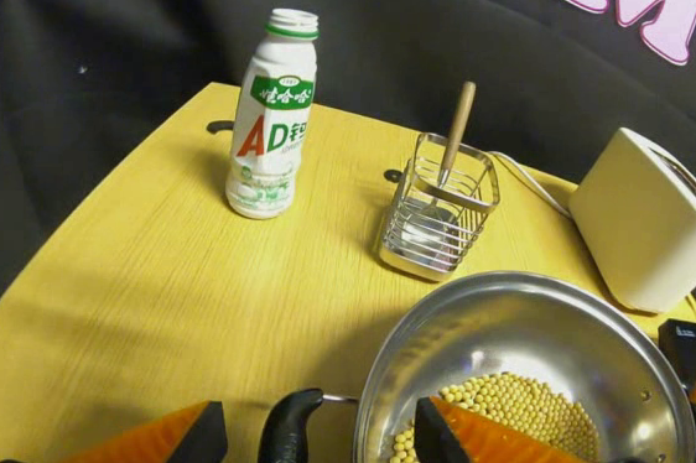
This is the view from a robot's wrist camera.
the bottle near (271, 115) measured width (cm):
5.4
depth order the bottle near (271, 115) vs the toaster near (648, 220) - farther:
toaster
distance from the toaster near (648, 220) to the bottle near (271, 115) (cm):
41.8
